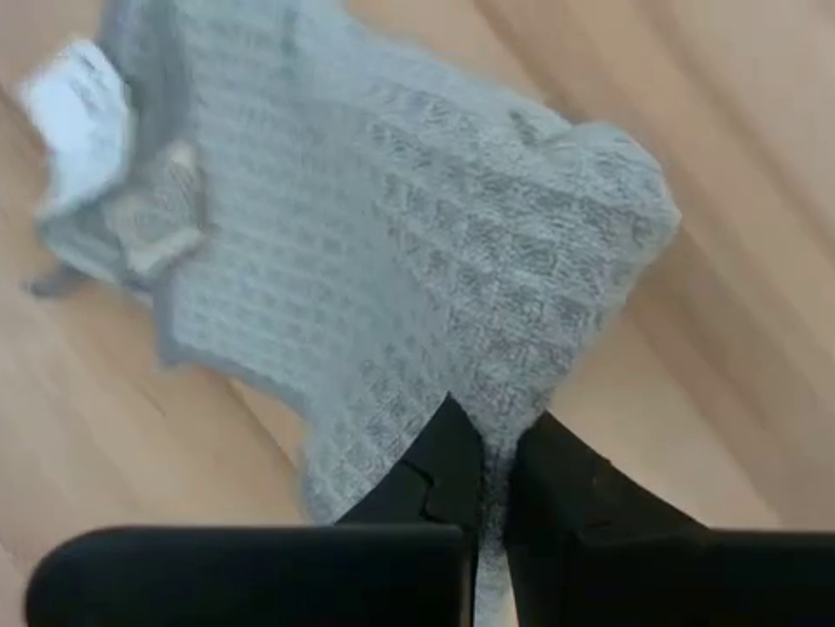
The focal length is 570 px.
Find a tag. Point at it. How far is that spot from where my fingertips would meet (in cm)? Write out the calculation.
Where the fingertips would meet: pixel (496, 412), depth: about 10.9 cm
Tag: pixel (77, 94), depth: about 17.5 cm
Ahead = object depth - fingertip depth = 17.5 - 10.9 = 6.6 cm
Right of the fingertips: about -12.5 cm
Down from the fingertips: about -8.8 cm
Total distance = sqrt(ahead^2 + right^2 + down^2) = sqrt(6.6^2 + (-12.5)^2 + (-8.8)^2) = 16.7 cm
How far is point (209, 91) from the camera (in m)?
0.165
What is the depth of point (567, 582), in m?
0.064
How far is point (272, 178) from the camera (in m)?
0.162
